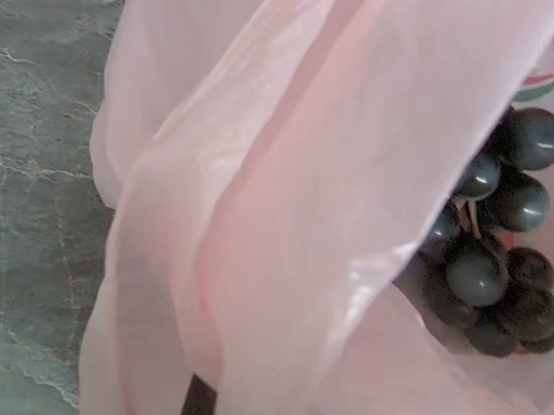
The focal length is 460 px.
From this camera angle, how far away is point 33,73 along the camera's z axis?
0.451ft

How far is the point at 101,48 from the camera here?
0.477 feet

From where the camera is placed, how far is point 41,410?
13.9 centimetres

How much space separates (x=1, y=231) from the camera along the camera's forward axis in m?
0.13

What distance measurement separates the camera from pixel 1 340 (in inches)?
5.30

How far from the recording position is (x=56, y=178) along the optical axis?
5.52 inches

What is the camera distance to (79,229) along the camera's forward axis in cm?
14.3

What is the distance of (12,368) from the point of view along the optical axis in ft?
0.45
